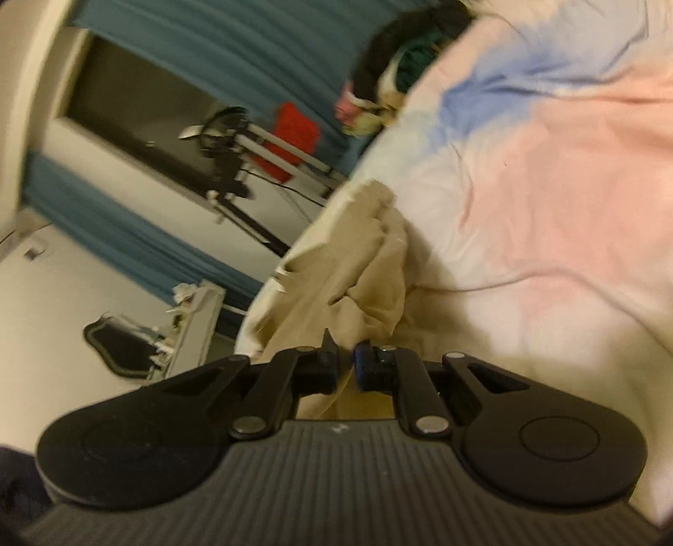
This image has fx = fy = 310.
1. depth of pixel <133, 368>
roughly 134 cm
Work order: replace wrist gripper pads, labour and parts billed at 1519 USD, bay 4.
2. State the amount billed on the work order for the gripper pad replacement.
1519 USD
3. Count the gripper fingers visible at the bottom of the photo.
Two fingers
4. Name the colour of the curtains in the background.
The curtains are blue.
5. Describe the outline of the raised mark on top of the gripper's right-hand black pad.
The raised mark is an oval.
